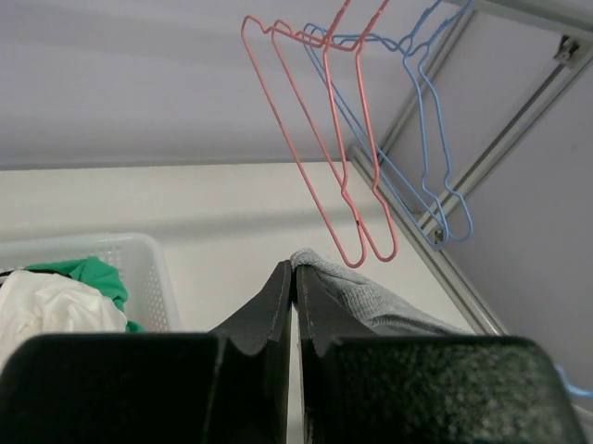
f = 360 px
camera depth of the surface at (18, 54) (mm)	537
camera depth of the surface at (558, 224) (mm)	676
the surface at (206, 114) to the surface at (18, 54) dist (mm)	309
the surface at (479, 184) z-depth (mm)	709
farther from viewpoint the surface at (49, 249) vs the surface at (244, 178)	surface at (244, 178)
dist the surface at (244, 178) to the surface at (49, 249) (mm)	427
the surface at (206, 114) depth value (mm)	742
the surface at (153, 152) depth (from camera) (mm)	762
